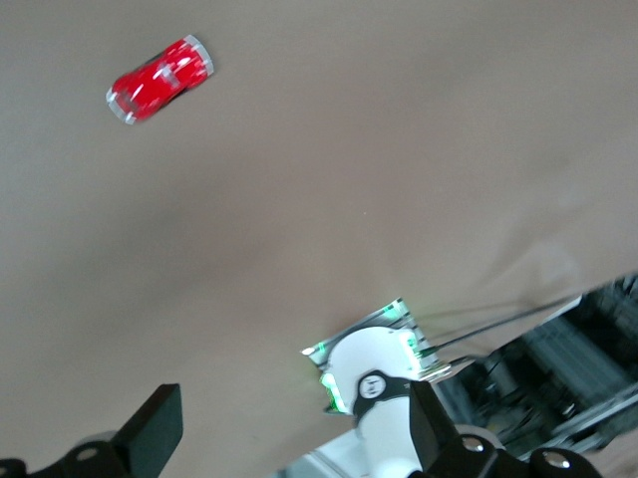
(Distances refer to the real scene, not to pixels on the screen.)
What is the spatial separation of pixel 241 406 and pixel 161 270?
32.2 centimetres

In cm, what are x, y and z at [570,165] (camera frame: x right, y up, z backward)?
(39.7, 12.4, -61.2)

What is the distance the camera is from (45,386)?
0.595 metres

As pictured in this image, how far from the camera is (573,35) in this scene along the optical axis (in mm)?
509

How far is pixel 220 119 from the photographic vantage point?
0.468 metres

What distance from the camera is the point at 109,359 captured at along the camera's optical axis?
59.6 centimetres

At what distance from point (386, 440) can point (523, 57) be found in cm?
54.9

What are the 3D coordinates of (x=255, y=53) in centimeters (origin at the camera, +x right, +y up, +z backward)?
(-7.6, 21.8, -44.1)

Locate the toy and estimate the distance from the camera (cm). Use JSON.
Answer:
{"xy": [160, 80], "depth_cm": 40.5}

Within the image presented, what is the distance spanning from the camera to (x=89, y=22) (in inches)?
15.57

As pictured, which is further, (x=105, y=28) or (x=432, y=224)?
(x=432, y=224)

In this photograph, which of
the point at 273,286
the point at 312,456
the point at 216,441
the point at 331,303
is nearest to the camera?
the point at 273,286

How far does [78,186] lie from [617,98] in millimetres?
759

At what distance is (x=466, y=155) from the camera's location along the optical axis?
563 millimetres

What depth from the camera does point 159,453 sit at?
12.9 cm

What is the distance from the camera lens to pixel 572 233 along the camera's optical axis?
685 mm

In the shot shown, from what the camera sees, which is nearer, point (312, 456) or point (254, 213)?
point (254, 213)

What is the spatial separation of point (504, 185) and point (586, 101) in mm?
161
